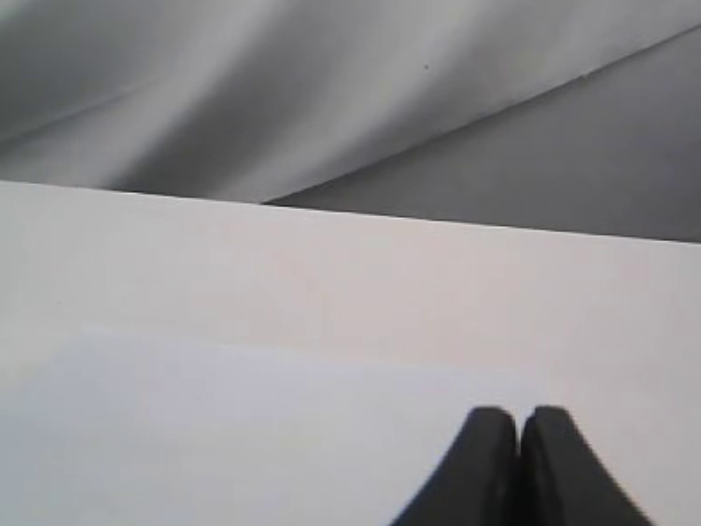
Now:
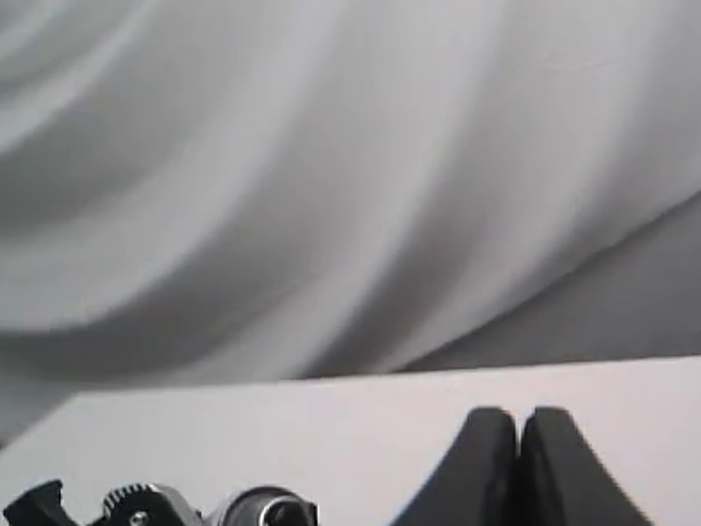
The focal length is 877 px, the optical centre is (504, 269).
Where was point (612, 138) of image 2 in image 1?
[477, 9]
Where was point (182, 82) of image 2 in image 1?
out of view
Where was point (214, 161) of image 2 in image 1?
out of view
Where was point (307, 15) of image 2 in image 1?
out of view
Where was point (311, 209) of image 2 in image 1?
[132, 17]
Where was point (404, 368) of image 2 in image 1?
hidden
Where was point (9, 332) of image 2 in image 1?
out of view
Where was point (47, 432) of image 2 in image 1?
out of view
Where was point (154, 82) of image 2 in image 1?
out of view
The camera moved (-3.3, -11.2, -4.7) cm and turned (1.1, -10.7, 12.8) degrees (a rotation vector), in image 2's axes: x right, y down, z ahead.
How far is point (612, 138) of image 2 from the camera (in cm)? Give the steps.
In image 1: (477, 9)
Lens distortion: small
With the camera's turn undone = (477, 9) rotated by (-1.1, 10.7, -12.8) degrees = (585, 20)
Shift in y = 20 - 138 = -118 px
Pixels from centre = 20 - 269 = -249 px
Depth = (focal length * move down - pixels from centre * move ahead) / shift = (877 * (-11.2) - (-249) * (-4.7)) / (-118) = (-9822.4 - 1170.3) / (-118) = -10992.7 / (-118) = 93.2 cm
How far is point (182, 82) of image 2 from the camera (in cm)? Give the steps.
In image 1: out of view, so can't triangulate
Estimated depth ≈ 113.2 cm
